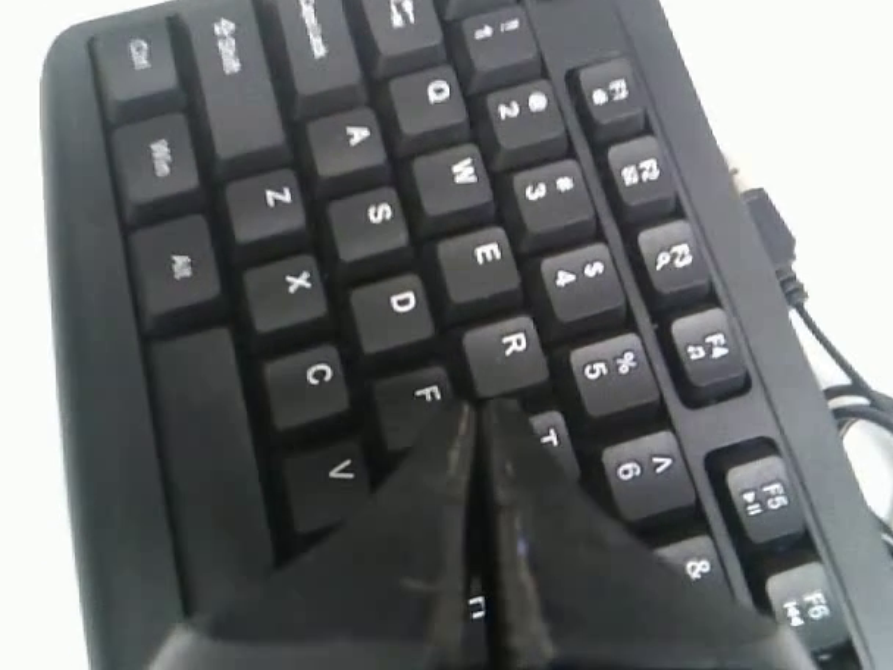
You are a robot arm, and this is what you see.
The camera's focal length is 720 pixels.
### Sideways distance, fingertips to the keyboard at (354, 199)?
Laterally, the keyboard at (354, 199) lies away from the gripper tips by 2.4 cm left.

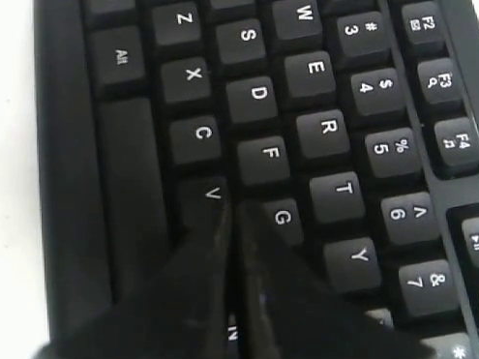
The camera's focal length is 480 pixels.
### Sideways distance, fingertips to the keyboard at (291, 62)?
Laterally, the keyboard at (291, 62) lies away from the gripper tips by 1.8 cm right.

